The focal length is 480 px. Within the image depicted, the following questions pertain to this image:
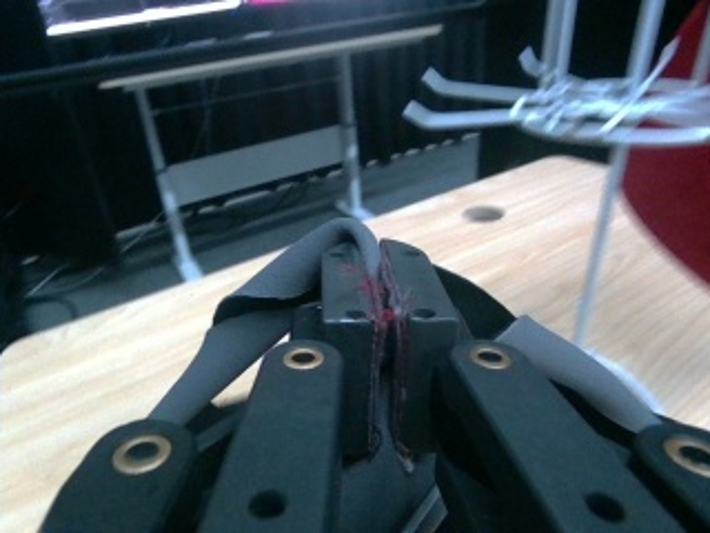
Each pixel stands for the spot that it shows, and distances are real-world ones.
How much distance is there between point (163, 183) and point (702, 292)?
60.75 inches

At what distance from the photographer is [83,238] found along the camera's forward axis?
159.4cm

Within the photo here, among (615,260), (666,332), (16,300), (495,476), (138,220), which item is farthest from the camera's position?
(138,220)

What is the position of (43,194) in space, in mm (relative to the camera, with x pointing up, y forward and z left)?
(243, 1547, 1049)

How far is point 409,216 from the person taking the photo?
635mm

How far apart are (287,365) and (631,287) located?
1.550 feet

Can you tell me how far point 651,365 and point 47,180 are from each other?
170.5cm

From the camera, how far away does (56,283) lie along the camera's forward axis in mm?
1768

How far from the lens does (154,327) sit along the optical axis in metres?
0.455

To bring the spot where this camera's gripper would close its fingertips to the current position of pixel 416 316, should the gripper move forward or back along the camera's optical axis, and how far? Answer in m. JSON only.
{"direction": "back", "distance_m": 0.032}

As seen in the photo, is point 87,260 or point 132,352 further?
point 87,260

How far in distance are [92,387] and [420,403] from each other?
389 mm

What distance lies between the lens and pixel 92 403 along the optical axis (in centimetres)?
37.1

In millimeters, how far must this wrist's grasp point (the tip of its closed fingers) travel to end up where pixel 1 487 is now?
337

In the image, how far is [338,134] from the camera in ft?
6.391

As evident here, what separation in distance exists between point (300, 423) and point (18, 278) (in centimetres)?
202.6

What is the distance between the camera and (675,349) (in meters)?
0.384

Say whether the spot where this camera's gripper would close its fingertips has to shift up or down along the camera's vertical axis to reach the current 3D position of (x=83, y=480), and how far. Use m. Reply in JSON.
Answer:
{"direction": "down", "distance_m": 0.017}

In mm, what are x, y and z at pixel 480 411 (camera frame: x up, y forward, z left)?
(-19, 65, -16)

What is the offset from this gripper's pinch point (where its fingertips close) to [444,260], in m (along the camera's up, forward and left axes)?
(0.014, 0.412, -0.093)

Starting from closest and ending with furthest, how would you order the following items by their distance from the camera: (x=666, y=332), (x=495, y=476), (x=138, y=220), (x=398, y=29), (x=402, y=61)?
(x=495, y=476) → (x=666, y=332) → (x=398, y=29) → (x=138, y=220) → (x=402, y=61)

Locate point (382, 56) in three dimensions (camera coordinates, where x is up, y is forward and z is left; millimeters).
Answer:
(1028, 2371, -131)

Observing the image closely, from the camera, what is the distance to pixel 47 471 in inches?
12.43

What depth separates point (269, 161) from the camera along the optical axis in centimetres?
183.8

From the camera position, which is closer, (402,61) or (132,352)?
(132,352)

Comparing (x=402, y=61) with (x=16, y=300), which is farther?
(x=402, y=61)

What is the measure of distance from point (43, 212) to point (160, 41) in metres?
0.715
